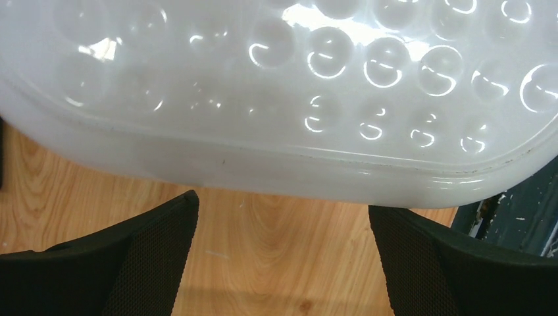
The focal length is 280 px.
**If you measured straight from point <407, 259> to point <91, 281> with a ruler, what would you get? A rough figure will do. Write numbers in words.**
Ten centimetres

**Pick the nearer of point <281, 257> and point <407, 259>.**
Point <407, 259>

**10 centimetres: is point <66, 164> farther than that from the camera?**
Yes

